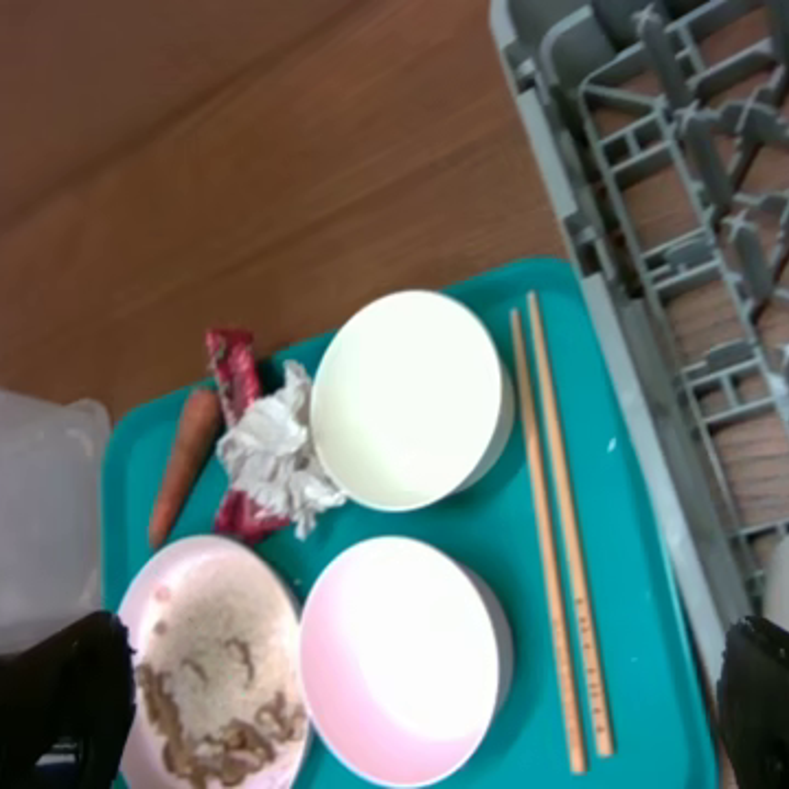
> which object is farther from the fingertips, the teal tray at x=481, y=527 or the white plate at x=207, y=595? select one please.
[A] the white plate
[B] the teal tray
[A]
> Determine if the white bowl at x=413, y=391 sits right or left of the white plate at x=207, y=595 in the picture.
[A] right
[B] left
[A]
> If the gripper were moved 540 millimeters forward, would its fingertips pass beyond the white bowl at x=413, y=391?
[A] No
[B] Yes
[B]
